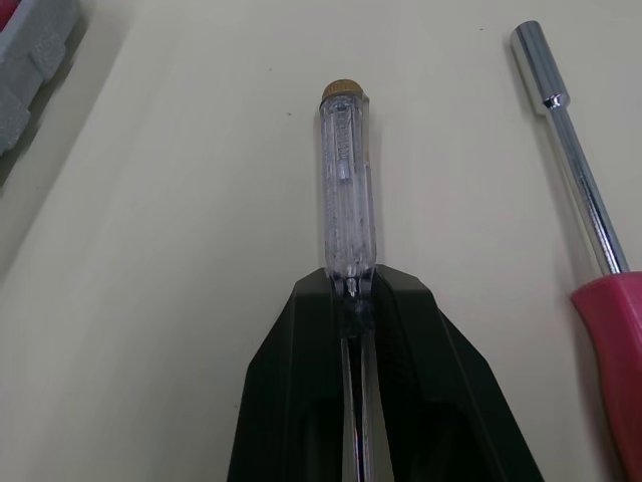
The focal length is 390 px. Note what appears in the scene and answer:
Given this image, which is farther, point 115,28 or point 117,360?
point 115,28

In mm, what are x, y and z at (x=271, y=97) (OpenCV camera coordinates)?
(-16, -46, 123)

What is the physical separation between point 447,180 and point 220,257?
0.066 m

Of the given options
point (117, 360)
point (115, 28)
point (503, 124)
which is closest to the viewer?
point (117, 360)

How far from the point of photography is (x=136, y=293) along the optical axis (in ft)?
0.339

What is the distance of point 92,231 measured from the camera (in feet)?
0.365

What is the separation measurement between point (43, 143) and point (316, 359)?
0.117 meters

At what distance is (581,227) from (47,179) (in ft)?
0.507

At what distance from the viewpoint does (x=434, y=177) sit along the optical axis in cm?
11.1

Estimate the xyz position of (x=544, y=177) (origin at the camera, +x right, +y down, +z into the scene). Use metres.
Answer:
(0.063, -0.019, 0.112)

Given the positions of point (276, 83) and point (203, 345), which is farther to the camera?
point (276, 83)

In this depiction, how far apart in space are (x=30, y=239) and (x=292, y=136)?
0.264 ft

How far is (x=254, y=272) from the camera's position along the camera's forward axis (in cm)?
10.4

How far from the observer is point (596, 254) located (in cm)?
9.7

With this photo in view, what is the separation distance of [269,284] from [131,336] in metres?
0.037

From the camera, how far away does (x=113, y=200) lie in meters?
0.115

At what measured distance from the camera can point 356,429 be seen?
0.279 ft

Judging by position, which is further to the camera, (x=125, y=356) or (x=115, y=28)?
(x=115, y=28)

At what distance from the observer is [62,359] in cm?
9.7

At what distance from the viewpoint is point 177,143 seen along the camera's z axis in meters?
0.121

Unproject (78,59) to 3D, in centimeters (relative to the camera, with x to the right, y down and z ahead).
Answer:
(-8.5, -6.4, 13.5)

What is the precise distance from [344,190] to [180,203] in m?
0.048

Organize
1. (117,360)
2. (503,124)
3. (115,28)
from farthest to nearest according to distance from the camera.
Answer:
(115,28)
(503,124)
(117,360)
